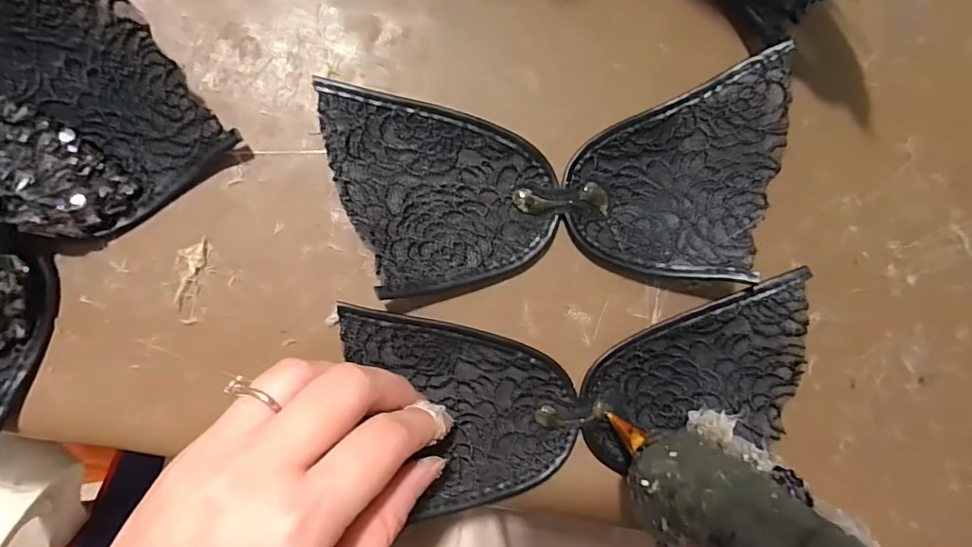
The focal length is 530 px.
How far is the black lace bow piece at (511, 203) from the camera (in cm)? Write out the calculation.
Edge pixels: (334, 183), (786, 144)
Actual size ~ 20.0 cm
Size in the image = sqrt((786 - 334)**2 + (183 - 144)**2) = 454 px
Depth = focal length * actual size / size in the image = 530 * 20.0 / 454 = 23.3 cm
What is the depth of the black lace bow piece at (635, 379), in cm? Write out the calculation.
Edge pixels: (344, 358), (808, 319)
Actual size ~ 20.6 cm
Size in the image = sqrt((808 - 344)**2 + (358 - 319)**2) = 466 px
Depth = focal length * actual size / size in the image = 530 * 20.6 / 466 = 23.4 cm
